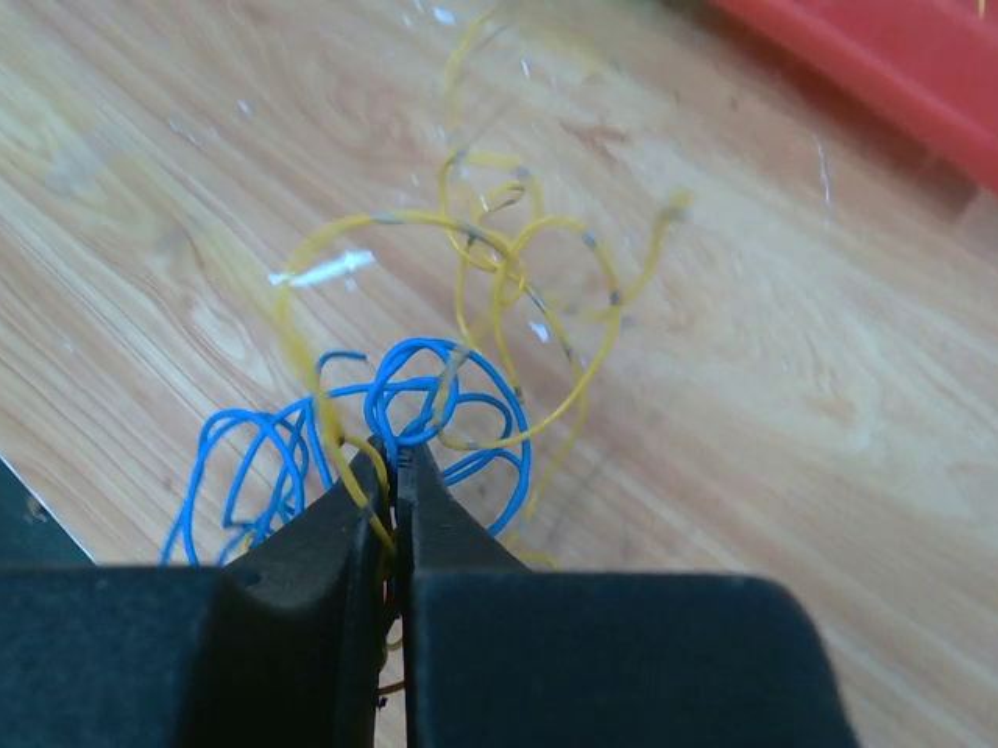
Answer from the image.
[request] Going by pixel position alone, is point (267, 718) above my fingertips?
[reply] No.
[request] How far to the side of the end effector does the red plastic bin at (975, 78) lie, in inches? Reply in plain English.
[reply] I'd say 5.7 inches to the right.
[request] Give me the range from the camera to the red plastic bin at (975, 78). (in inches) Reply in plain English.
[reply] 6.6 inches.
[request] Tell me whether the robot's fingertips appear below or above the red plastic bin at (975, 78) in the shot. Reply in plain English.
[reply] The robot's fingertips appear below the red plastic bin at (975, 78) in the shot.
